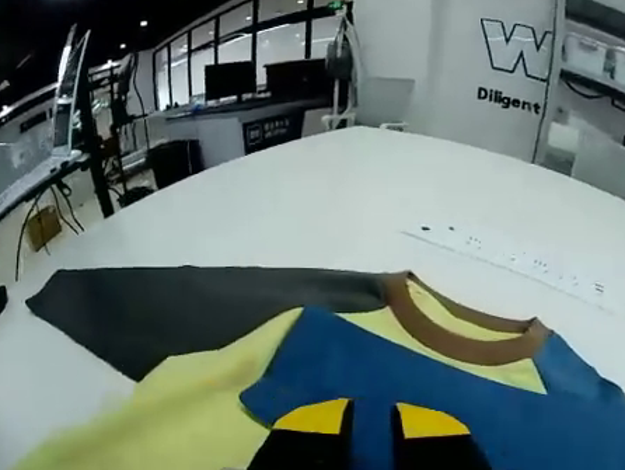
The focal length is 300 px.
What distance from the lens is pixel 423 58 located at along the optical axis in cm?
182.0

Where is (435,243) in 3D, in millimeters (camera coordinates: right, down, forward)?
(135, 8, 308)

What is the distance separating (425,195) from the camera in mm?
429

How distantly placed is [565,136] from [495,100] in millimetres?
845

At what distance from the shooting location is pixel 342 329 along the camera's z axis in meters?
0.199

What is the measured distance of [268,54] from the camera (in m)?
3.458

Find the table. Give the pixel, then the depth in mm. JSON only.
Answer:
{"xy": [317, 184], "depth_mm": 481}

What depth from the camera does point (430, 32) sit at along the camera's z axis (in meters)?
1.733

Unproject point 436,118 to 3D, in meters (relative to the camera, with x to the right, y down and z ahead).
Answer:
(0.999, -1.014, 2.208)

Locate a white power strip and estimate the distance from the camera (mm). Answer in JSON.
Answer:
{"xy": [514, 258], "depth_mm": 274}

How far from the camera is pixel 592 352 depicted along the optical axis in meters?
0.149

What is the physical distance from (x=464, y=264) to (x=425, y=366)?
14.4cm

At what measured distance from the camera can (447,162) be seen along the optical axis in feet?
1.970

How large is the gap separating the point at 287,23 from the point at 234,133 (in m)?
2.332

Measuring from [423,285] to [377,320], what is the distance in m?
0.059

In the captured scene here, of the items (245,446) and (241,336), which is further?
(241,336)

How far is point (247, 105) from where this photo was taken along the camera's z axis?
213.0 cm

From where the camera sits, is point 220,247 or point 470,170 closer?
point 220,247

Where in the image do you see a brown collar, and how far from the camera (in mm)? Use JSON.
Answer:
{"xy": [465, 334], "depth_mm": 185}

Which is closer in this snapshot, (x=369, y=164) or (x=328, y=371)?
(x=328, y=371)

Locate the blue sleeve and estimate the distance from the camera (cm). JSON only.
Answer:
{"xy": [500, 430], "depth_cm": 11.7}
